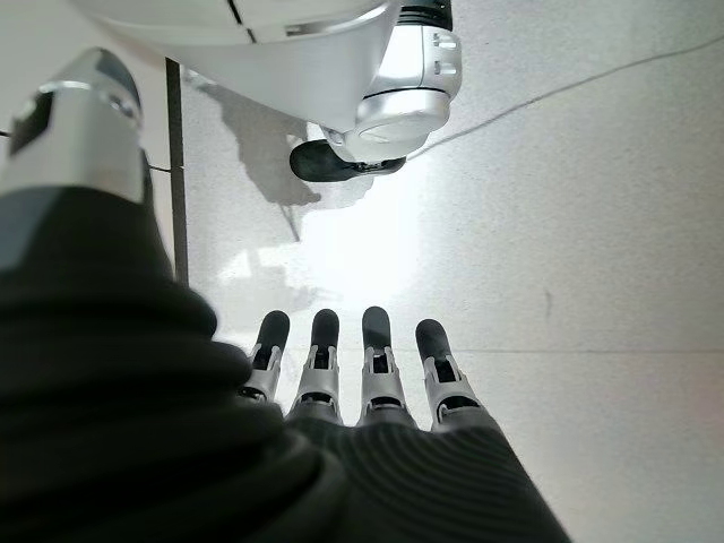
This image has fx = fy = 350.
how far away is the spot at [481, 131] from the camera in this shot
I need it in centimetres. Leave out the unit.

58.8

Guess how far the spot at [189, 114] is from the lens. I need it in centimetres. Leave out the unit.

55.3

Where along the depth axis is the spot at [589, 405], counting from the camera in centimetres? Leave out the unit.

65.2

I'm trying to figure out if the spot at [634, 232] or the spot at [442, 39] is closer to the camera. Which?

spot at [442, 39]

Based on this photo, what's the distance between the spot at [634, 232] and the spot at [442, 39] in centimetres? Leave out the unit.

58.6

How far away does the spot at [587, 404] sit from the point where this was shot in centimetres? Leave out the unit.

65.2

